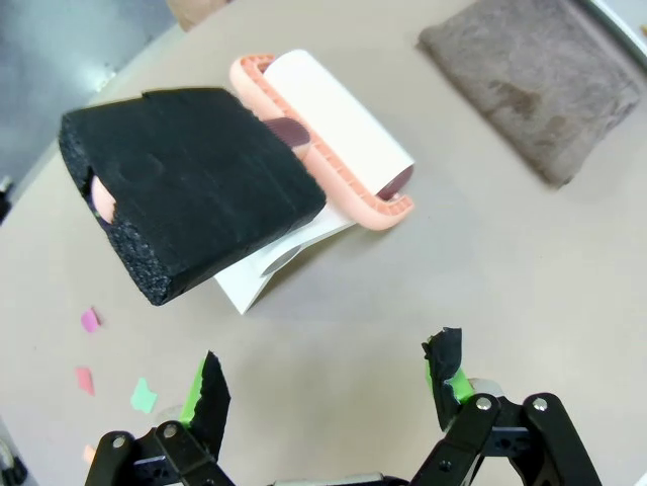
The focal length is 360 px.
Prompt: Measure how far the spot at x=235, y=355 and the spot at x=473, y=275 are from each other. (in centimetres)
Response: The vector from the spot at x=235, y=355 to the spot at x=473, y=275 has a length of 17.6 centimetres.

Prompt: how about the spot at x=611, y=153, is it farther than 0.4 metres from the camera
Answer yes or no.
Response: no

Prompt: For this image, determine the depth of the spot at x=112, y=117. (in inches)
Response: The spot at x=112, y=117 appears at a camera distance of 4.3 inches.

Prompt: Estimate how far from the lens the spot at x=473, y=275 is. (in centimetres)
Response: The spot at x=473, y=275 has a depth from the camera of 23.8 centimetres.

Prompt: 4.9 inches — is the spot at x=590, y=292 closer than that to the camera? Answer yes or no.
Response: no

